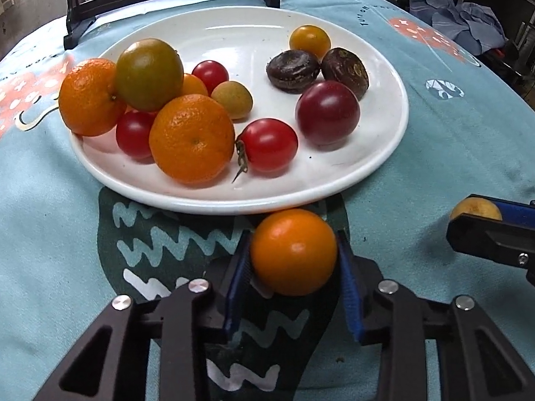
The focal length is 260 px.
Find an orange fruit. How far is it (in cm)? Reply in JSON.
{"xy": [293, 248], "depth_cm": 9.6}
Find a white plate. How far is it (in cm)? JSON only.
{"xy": [243, 39], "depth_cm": 25.2}
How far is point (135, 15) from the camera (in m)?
0.33
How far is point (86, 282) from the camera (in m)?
0.10
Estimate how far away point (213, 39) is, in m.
0.24
